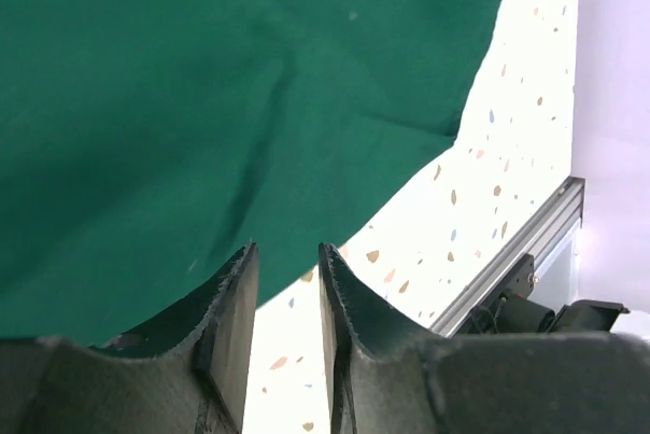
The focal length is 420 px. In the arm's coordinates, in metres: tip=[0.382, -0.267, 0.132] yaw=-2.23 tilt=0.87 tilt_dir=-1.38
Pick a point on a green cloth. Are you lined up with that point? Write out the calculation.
Green cloth: at (189, 88)
Spot straight below the gripper: (190, 196)
Offset right in the image: about 0.006 m
Offset up in the image: about 0.054 m
Image right, in the arm's axes = (cos(yaw), sin(yaw)) = (cos(-2.23), sin(-2.23)) = (-0.612, -0.790)
Image up, in the arm's axes = (-sin(yaw), cos(yaw)) = (0.790, -0.612)
Move = offset right * image right + offset up * image up = 0.006 * (-0.612, -0.790) + 0.054 * (0.790, -0.612) = (0.039, -0.038) m
New position = tip + move = (0.382, -0.267) + (0.039, -0.038) = (0.421, -0.305) m
Length of the move = sqrt(0.039^2 + (-0.038)^2) = 0.054 m
Lined up (within 0.02 m)? 0.054 >= 0.02, so no
